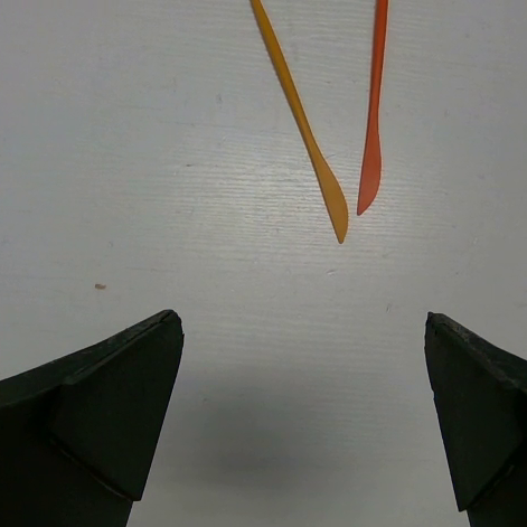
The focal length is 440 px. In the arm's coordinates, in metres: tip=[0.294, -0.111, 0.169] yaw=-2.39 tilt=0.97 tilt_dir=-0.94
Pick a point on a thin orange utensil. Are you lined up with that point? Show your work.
Thin orange utensil: at (372, 153)
Where the gripper would land if it went straight down: (274, 313)
Error right in the image ~ 0.070 m
Error up in the image ~ 0.116 m
Image right, in the arm's axes = (cos(yaw), sin(yaw)) = (cos(-2.39), sin(-2.39)) = (-0.731, -0.683)
Image up, in the arm's axes = (-sin(yaw), cos(yaw)) = (0.683, -0.731)
Move = error right * image right + error up * image up = 0.070 * (-0.731, -0.683) + 0.116 * (0.683, -0.731) = (0.028, -0.133) m
Goal = tip + move = (0.294, -0.111) + (0.028, -0.133) = (0.322, -0.244) m
Length of the move = sqrt(0.028**2 + (-0.133)**2) = 0.136 m
Lined up (within 0.02 m)? 0.136 >= 0.02, so no
